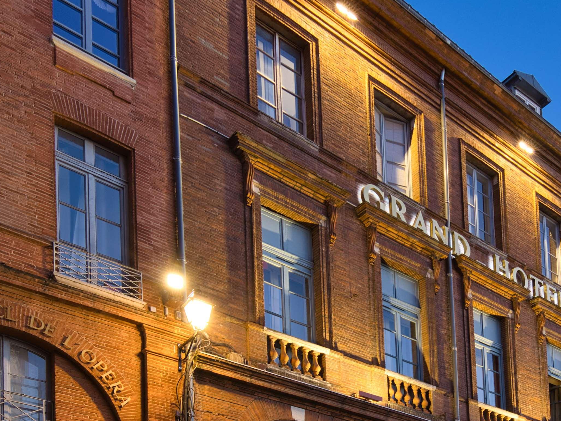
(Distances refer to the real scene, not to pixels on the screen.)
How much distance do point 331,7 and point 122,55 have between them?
19.0 feet

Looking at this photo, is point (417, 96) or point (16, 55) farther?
point (417, 96)

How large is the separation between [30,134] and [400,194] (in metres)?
9.13

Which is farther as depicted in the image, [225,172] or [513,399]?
[513,399]

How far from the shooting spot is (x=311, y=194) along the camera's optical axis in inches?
778

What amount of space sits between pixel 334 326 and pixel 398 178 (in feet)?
15.3

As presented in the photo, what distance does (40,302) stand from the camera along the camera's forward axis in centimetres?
1441

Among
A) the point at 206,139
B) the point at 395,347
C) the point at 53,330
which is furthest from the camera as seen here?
the point at 395,347

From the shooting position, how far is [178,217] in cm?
1676

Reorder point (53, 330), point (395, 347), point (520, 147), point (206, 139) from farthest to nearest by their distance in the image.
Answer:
point (520, 147)
point (395, 347)
point (206, 139)
point (53, 330)

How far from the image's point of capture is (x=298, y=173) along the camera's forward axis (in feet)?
63.5

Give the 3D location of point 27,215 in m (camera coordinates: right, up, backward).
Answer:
(-3.18, -0.07, -14.60)

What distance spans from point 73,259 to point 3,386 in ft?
6.44

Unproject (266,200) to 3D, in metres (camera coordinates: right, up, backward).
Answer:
(-0.23, 0.16, -18.81)

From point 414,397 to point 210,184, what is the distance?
6098 millimetres

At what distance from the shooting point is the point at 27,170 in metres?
14.8

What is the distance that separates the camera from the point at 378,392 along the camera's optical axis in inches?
786

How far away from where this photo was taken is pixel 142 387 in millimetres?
15443

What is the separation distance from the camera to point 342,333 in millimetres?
19642

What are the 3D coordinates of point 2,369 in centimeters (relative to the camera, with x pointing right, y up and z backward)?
(-333, -191, -1401)

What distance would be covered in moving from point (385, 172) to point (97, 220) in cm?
828

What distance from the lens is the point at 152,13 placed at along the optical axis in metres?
17.5

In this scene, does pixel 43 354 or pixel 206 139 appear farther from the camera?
pixel 206 139
